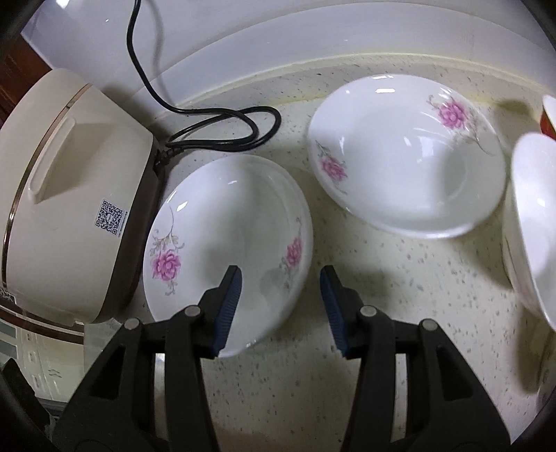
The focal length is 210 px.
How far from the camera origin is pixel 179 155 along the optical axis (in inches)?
9.01

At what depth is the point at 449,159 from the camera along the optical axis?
0.353 ft

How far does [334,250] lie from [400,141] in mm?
91

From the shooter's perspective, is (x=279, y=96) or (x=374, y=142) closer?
(x=374, y=142)

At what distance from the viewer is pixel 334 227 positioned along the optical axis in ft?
0.410

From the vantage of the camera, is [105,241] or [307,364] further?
[105,241]

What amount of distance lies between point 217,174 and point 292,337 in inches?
5.04

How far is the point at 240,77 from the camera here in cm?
18.0

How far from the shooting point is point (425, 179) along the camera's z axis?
0.366 feet

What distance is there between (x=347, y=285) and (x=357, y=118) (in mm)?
120

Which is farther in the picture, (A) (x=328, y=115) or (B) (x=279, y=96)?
(B) (x=279, y=96)

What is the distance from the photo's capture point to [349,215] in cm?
12.4

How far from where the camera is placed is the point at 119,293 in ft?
0.542

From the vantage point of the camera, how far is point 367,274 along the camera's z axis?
0.107 meters

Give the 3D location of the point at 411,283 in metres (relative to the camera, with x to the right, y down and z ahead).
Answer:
(0.070, 0.033, 0.095)

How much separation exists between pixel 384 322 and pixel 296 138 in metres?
0.146

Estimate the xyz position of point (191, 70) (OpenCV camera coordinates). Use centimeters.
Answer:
(-9.6, -16.3, 17.6)

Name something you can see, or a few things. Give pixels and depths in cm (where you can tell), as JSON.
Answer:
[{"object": "rice cooker", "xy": [70, 195]}, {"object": "floral plate", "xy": [226, 250], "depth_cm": 14.9}]
